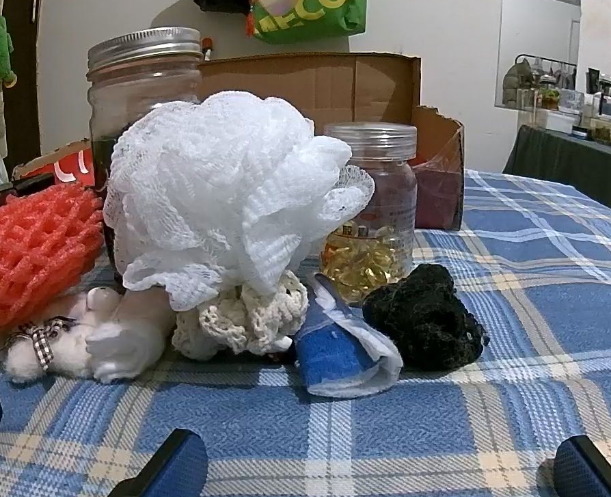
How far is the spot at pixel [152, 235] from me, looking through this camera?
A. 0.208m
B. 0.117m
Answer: B. 0.117m
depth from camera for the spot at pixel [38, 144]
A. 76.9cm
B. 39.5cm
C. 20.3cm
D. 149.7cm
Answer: D. 149.7cm
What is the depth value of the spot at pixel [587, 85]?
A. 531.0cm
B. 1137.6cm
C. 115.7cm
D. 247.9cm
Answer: C. 115.7cm
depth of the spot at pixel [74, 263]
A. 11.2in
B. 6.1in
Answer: B. 6.1in
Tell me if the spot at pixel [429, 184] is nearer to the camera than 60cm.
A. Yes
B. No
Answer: A. Yes
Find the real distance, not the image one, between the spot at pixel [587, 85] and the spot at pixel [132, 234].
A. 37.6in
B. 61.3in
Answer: B. 61.3in
